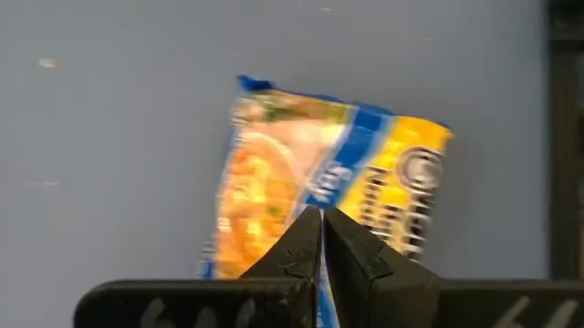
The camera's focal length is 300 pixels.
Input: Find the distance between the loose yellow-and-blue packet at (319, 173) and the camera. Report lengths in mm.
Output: Roughly 136 mm.
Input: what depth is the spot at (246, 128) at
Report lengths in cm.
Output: Roughly 14.1 cm from the viewpoint.
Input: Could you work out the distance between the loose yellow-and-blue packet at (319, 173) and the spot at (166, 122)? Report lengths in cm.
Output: Around 9.7 cm.
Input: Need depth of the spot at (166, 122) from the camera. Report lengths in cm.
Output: 17.1 cm from the camera.
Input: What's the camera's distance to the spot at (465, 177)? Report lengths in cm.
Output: I'd estimate 17.0 cm.
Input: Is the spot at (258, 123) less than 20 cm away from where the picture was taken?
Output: Yes
